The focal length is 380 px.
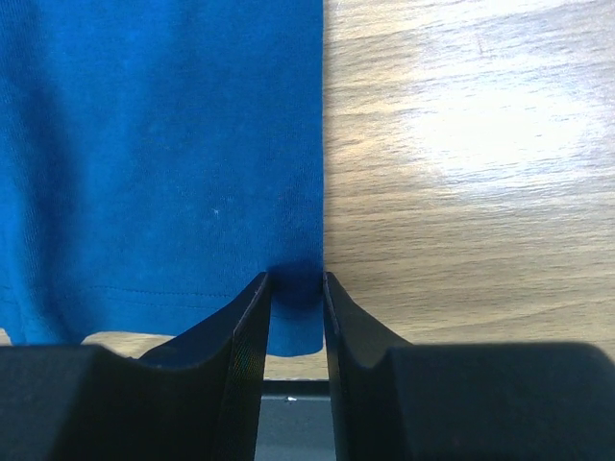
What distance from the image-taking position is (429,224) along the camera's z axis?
138mm

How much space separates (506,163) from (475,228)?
0.025 m

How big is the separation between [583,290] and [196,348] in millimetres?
142

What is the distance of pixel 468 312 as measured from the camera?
6.00 inches

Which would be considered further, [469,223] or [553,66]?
[469,223]

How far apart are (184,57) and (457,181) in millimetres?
99

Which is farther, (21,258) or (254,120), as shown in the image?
(21,258)

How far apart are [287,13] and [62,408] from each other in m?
0.112

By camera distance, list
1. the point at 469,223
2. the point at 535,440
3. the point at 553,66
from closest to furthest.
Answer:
the point at 535,440, the point at 553,66, the point at 469,223

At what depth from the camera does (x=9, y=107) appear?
0.415 ft

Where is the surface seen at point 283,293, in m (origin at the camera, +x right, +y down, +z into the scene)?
(-0.011, 0.025, 0.152)

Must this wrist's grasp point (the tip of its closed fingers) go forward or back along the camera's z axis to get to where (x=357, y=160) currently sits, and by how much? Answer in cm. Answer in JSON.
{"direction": "back", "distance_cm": 1.8}

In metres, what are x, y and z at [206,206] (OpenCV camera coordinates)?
(-0.039, -0.010, 0.141)

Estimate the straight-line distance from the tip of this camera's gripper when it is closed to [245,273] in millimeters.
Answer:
20

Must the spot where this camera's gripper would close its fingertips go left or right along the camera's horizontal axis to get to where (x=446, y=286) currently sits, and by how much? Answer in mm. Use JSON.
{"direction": "right", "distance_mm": 60}

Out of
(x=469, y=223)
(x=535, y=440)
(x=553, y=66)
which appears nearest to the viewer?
(x=535, y=440)

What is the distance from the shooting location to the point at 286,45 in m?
0.114

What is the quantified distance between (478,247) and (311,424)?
0.406ft

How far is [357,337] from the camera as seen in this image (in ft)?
0.278

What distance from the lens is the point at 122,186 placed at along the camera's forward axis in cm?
14.2

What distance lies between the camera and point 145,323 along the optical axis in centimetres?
16.9

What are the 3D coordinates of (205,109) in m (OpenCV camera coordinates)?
(-0.035, -0.041, 0.126)

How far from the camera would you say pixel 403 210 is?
0.137 meters

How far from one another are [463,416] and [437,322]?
0.135 metres

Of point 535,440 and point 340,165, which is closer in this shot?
point 535,440

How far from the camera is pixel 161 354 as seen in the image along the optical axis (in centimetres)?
7.4

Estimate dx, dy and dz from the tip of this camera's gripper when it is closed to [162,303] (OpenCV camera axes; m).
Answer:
(-0.058, 0.011, 0.015)
